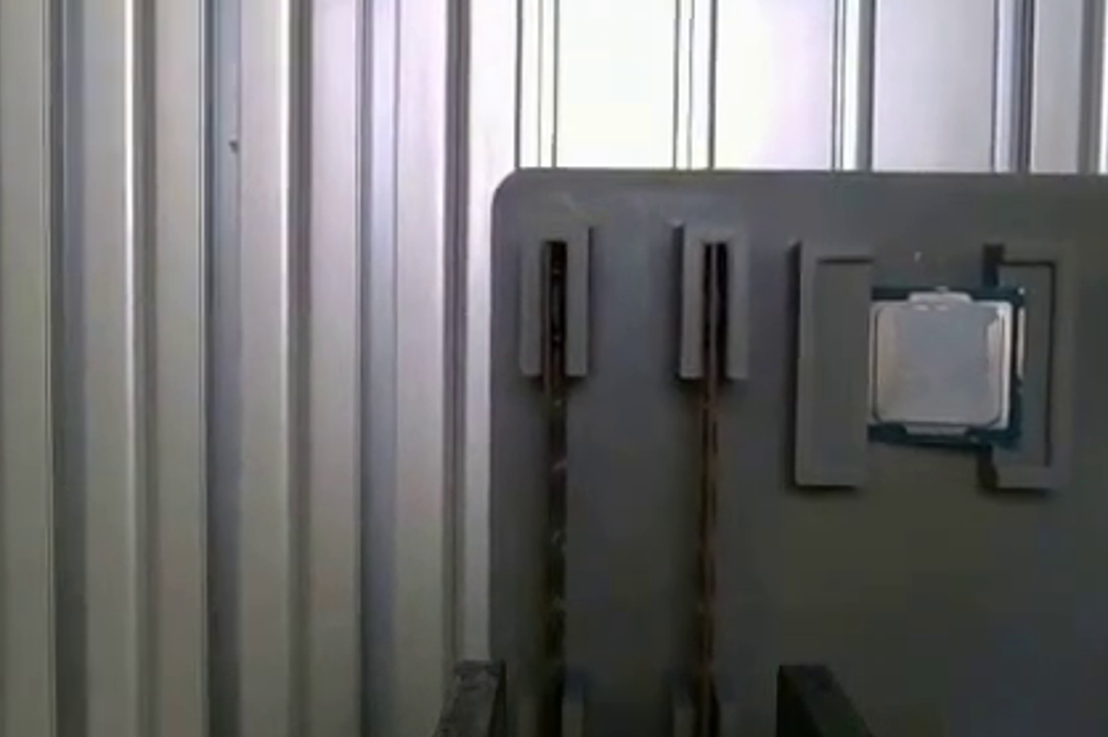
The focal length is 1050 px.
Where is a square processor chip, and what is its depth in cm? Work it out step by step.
Pixel: (947, 345)
Edges: (946, 290), (946, 444)
Apparent size = 444 − 290 = 154 px
Real size ≈ 3.6 cm
Depth = focal length × real size / apparent size = 1050 × 3.6 / 154 = 24.5 cm
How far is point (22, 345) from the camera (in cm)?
26.4
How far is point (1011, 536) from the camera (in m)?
0.255
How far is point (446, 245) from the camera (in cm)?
26.1
